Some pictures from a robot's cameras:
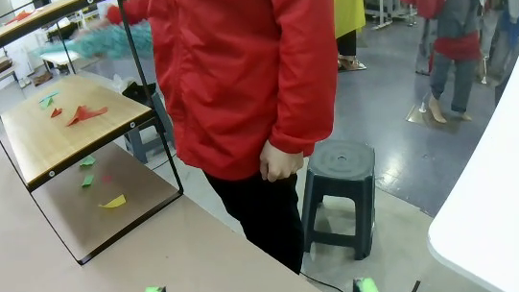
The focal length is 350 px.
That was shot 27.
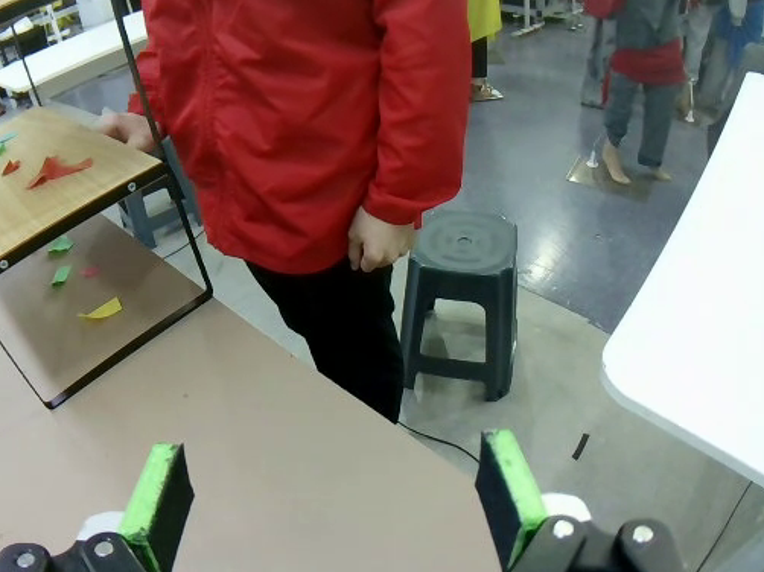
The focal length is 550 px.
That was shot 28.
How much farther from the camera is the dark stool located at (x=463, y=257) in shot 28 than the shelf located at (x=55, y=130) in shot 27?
31.1 inches

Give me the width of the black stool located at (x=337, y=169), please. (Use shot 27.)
about 10.9 inches

